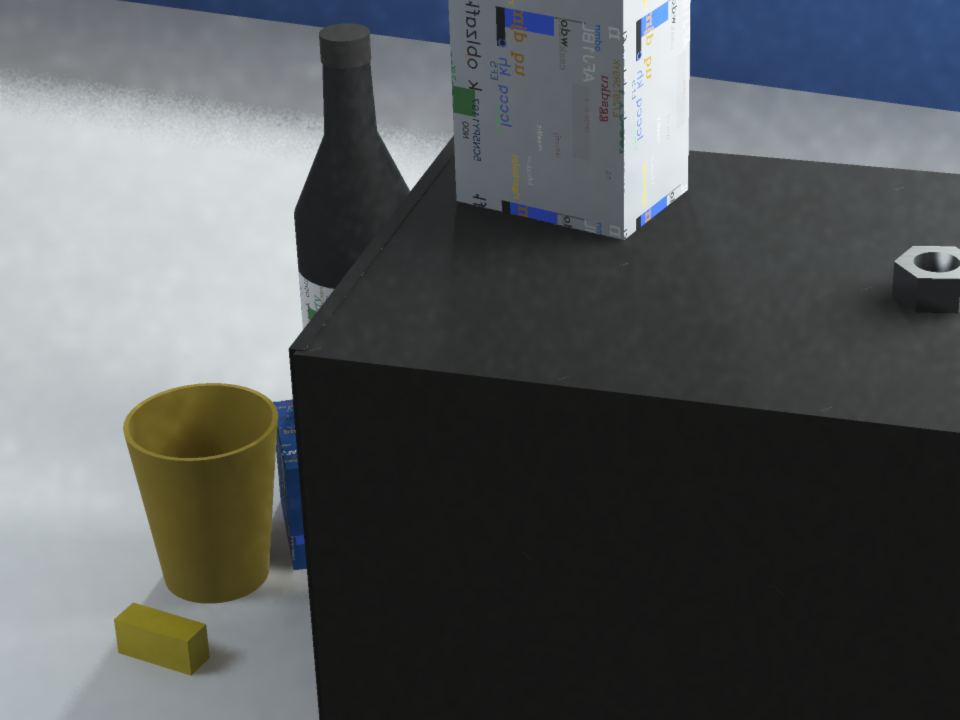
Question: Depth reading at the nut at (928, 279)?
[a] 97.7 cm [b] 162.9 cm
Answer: [a] 97.7 cm

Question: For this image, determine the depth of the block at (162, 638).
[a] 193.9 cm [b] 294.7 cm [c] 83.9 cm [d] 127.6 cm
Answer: [d] 127.6 cm

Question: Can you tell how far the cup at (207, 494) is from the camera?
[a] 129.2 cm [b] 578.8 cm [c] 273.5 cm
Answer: [a] 129.2 cm

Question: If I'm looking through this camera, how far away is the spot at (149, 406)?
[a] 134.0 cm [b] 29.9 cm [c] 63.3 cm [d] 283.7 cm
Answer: [a] 134.0 cm

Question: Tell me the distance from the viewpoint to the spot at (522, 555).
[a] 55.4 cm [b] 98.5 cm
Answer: [b] 98.5 cm

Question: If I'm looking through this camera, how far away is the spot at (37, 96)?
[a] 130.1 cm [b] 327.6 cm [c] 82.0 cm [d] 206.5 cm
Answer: [d] 206.5 cm

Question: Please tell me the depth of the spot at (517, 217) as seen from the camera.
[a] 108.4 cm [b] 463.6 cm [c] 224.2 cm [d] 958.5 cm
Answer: [a] 108.4 cm

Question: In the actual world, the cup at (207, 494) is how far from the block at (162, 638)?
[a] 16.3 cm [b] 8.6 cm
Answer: [b] 8.6 cm

